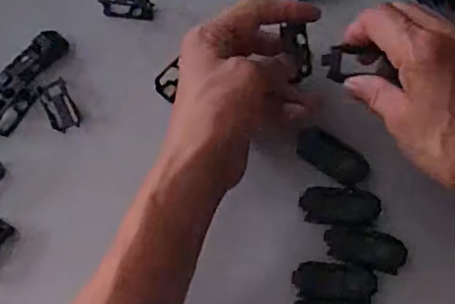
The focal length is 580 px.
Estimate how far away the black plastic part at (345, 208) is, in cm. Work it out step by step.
Opposite edges: (298, 204), (381, 208)
True size ≈ 5.4 cm
Size in the image = √((381 − 298)² + (208 − 204)²) = 83 px
Depth = focal length × true size / size in the image = 580 × 5.4 / 83 = 37.7 cm
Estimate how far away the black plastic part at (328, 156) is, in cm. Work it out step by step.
Opposite edges: (298, 133), (366, 178)
True size ≈ 5.4 cm
Size in the image = √((366 − 298)² + (178 − 133)²) = 82 px
Depth = focal length × true size / size in the image = 580 × 5.4 / 82 = 38.2 cm
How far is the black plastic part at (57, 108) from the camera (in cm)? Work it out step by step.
Opposite edges: (48, 83), (70, 128)
True size ≈ 3.5 cm
Size in the image = √((70 − 48)² + (128 − 83)²) = 50 px
Depth = focal length × true size / size in the image = 580 × 3.5 / 50 = 40.6 cm
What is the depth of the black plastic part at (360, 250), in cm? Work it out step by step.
Opposite edges: (323, 236), (407, 259)
True size ≈ 5.5 cm
Size in the image = √((407 − 323)² + (259 − 236)²) = 87 px
Depth = focal length × true size / size in the image = 580 × 5.5 / 87 = 36.7 cm
